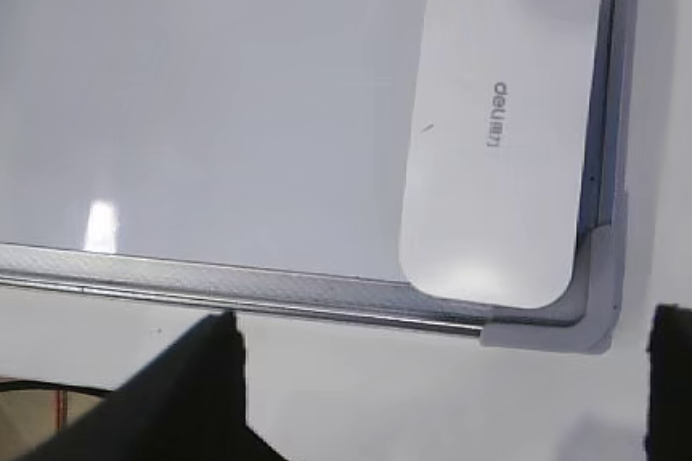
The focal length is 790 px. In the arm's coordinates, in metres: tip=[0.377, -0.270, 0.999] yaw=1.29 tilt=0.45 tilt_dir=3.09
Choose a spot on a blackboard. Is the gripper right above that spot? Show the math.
Blackboard: at (175, 31)
Going straight down, the gripper lands at: (483, 272)
Error right in the image ≈ -0.130 m
Error up in the image ≈ 0.096 m
Image right, in the arm's axes = (cos(yaw), sin(yaw)) = (cos(1.29), sin(1.29)) = (0.277, 0.961)
Image up, in the arm's axes = (-sin(yaw), cos(yaw)) = (-0.961, 0.277)
Move = error right · image right + error up · image up = -0.130 · (0.277, 0.961) + 0.096 · (-0.961, 0.277) = (-0.128, -0.098) m
New position = tip + move = (0.377, -0.270) + (-0.128, -0.098) = (0.249, -0.368) m
Length of the move = √((-0.128)² + (-0.098)²) = 0.161 m
Lined up (within 0.02 m)? 0.161 ≥ 0.02, so no
